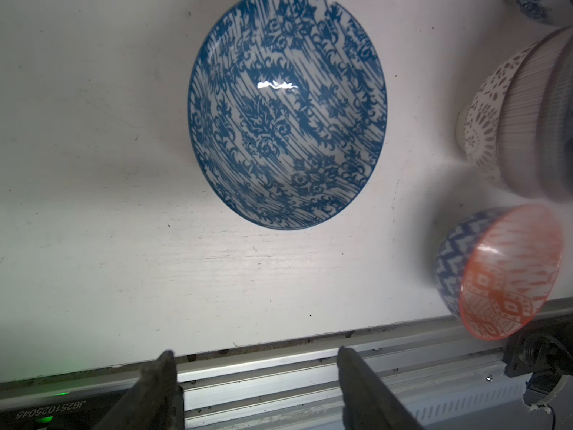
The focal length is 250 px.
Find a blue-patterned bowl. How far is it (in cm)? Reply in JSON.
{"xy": [286, 111], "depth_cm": 18.3}
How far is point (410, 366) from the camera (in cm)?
29.3
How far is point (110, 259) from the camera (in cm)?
18.3
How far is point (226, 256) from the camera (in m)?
0.20
